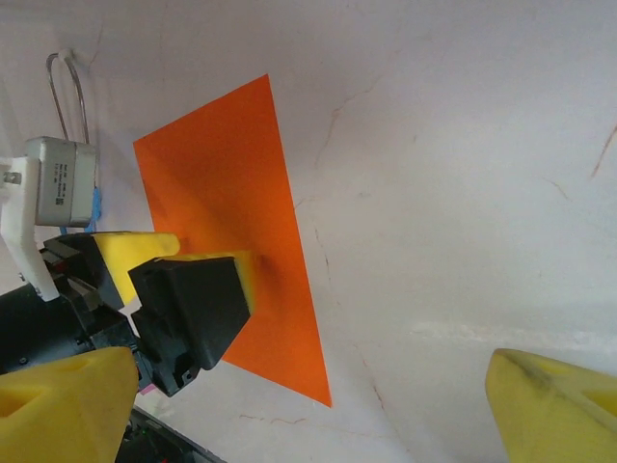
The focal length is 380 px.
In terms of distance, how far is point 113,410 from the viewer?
0.085 metres

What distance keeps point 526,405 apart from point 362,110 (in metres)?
0.125

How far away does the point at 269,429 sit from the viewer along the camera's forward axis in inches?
11.60

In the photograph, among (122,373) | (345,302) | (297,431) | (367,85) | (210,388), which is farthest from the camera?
(210,388)

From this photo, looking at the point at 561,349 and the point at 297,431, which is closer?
the point at 561,349

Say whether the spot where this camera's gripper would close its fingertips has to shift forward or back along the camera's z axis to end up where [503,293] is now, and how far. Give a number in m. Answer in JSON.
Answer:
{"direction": "forward", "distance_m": 0.047}

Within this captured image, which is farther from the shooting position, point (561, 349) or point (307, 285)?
point (307, 285)

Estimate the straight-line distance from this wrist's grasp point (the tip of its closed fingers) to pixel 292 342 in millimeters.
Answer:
154

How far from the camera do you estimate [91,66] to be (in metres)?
0.364

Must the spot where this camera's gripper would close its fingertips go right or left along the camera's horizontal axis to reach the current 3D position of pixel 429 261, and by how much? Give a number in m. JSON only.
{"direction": "right", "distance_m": 0.050}

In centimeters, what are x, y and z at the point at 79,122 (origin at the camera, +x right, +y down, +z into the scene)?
(-25.8, -12.5, 42.7)

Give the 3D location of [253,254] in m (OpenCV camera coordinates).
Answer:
(-0.035, 0.015, 0.246)

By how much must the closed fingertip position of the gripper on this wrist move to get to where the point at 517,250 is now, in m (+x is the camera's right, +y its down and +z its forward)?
(0.073, -0.027, 0.040)

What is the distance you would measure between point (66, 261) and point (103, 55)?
0.222m

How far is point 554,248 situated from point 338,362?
0.131 meters

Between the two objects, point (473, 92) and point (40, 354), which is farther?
point (40, 354)

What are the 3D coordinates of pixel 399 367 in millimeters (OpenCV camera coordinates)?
(46, 67, 186)

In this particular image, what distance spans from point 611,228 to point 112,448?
0.486 feet

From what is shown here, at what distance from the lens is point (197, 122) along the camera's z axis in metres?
0.257

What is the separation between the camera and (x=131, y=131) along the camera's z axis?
0.336m

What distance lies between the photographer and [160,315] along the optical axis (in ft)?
0.580

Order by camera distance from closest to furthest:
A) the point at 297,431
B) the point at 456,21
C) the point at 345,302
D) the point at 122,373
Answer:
1. the point at 122,373
2. the point at 456,21
3. the point at 345,302
4. the point at 297,431

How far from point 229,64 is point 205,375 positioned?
275mm

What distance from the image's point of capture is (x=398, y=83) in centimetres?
14.9

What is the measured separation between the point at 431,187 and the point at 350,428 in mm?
155

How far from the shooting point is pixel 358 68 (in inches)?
6.30

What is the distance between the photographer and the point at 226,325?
0.196 m
